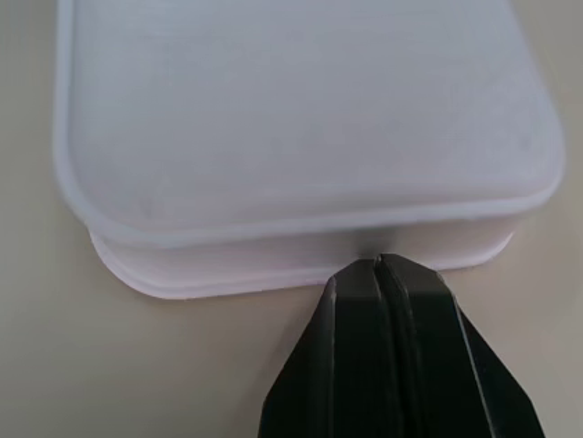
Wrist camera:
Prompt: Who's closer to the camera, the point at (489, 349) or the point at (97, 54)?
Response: point at (489, 349)

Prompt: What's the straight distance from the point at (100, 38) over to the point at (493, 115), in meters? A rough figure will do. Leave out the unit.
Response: 0.07

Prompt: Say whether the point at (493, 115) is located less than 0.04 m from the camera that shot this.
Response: No

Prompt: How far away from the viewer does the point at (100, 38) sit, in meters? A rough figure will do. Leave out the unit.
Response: 0.10

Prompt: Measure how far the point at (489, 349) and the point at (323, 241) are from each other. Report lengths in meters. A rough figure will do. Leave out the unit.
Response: 0.03

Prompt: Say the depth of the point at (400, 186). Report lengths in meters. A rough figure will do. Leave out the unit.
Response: 0.09

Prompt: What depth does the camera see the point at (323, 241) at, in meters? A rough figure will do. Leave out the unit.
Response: 0.09

